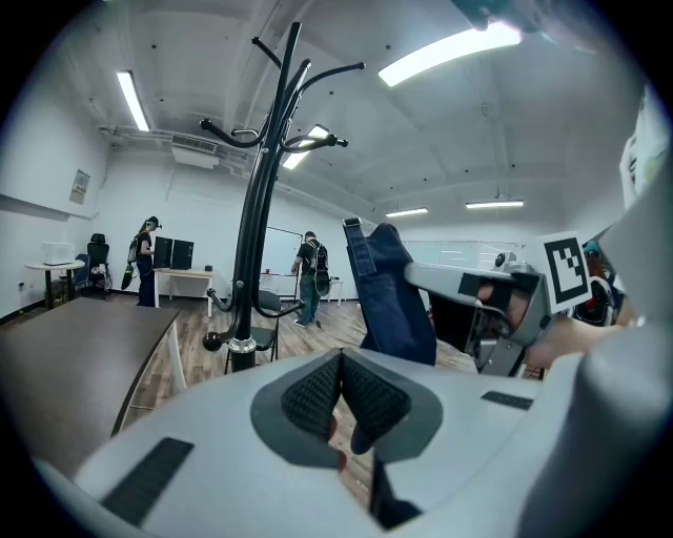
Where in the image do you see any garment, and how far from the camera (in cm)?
(x=388, y=299), 15 cm
